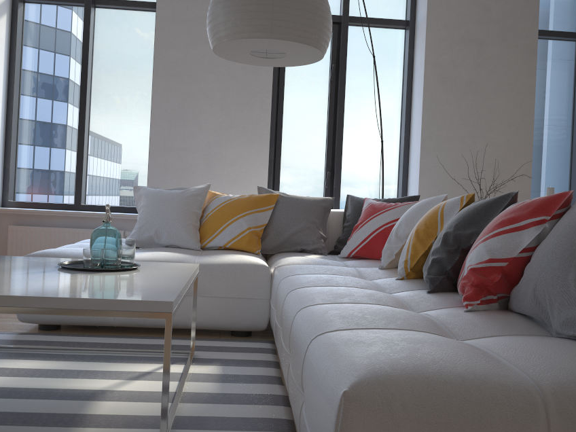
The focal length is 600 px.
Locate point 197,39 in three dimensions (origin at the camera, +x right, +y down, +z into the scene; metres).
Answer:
(-0.76, -1.48, 5.01)

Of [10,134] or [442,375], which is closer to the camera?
[442,375]

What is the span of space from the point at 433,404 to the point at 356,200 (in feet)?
10.0

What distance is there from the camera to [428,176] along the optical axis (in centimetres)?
519

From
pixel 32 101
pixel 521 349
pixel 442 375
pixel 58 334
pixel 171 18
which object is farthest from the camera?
pixel 32 101

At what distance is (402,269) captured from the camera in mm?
2718

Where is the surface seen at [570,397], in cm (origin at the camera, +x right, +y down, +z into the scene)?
(55, 35, 118)

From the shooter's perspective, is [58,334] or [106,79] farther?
[106,79]

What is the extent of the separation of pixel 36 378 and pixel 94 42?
12.5 ft

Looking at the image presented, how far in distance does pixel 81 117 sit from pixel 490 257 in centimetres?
426

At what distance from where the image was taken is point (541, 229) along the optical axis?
188 cm

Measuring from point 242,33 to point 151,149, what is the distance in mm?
2573

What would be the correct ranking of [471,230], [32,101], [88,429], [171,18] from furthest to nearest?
[32,101] → [171,18] → [471,230] → [88,429]

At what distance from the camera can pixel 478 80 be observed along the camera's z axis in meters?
5.21

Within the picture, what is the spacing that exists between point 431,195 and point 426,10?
161cm

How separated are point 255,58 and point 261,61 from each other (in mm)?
58

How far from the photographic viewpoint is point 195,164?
504cm

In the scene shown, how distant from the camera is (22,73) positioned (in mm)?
5357

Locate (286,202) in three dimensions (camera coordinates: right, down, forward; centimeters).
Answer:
(-1, -9, 401)

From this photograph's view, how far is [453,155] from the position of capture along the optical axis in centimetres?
520

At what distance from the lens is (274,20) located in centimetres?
258

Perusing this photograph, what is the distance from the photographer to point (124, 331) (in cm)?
334

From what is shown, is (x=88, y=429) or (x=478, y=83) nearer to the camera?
(x=88, y=429)
